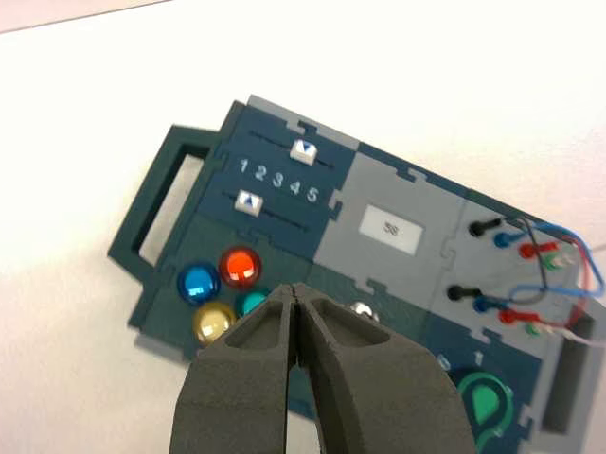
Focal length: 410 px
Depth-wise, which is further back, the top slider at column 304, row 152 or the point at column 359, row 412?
top slider at column 304, row 152
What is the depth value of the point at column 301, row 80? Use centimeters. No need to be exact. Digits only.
44
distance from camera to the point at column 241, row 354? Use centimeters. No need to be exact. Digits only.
8
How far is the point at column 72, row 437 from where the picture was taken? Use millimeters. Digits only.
345
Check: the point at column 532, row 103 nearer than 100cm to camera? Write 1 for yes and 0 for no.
1
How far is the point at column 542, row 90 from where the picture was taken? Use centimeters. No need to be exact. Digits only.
49
